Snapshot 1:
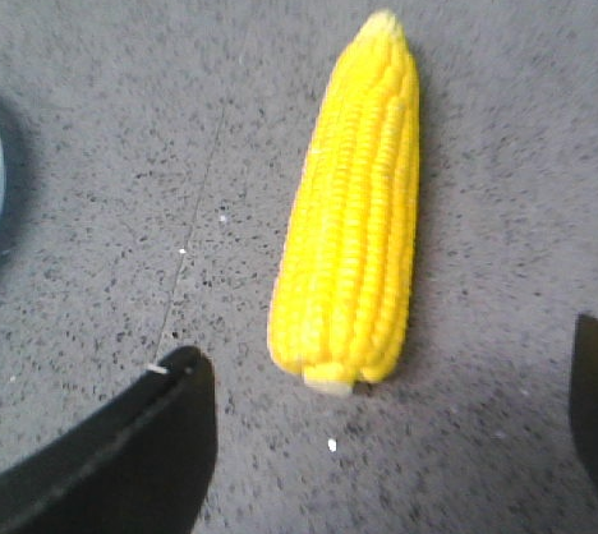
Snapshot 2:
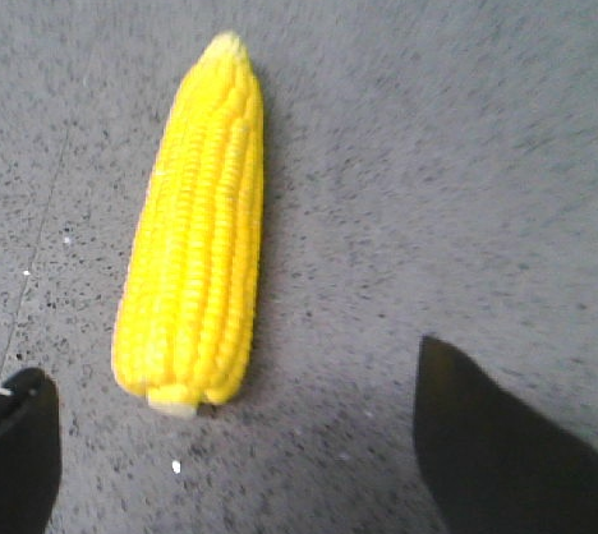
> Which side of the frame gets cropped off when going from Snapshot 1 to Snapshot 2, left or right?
left
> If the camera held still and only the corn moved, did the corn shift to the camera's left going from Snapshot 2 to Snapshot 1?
no
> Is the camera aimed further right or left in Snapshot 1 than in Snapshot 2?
left
